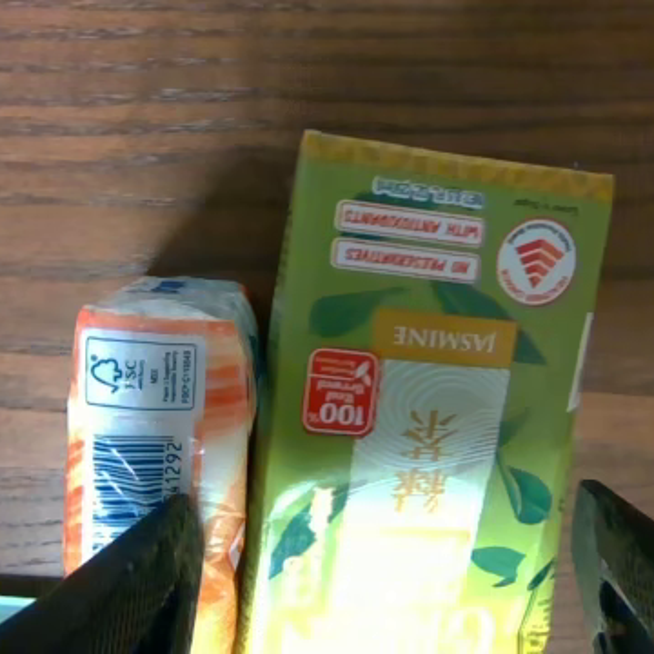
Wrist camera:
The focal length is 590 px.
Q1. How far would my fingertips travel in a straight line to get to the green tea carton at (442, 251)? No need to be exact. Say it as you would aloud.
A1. five centimetres

